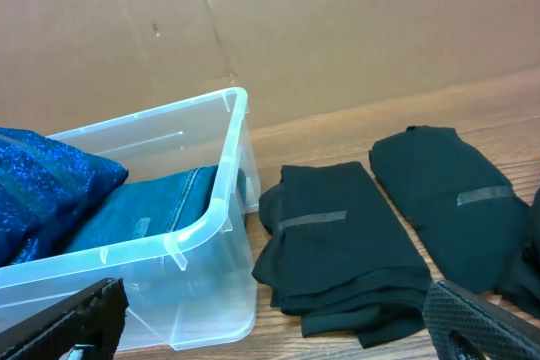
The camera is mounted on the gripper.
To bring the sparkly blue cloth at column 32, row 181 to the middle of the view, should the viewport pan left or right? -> Left
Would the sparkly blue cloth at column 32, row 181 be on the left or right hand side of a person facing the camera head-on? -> Right
